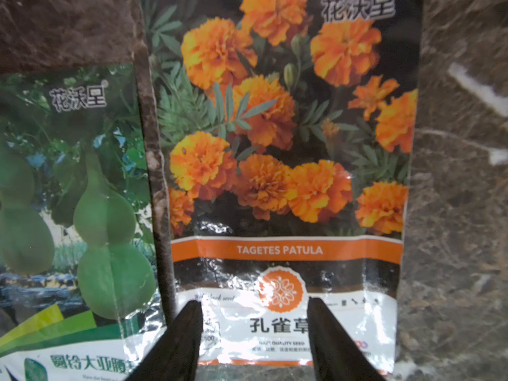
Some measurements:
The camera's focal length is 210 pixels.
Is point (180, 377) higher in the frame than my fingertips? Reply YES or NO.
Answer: NO.
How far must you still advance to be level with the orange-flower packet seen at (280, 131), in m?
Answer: About 0.034 m along the axis.
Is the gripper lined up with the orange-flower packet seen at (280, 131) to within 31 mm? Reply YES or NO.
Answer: NO.
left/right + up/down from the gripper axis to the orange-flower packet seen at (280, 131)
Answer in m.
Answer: It's 0.011 m to the right and 0.067 m up in the gripper's frame.
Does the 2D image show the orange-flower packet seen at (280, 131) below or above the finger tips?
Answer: In the 2D image, the orange-flower packet seen at (280, 131) is above the finger tips.
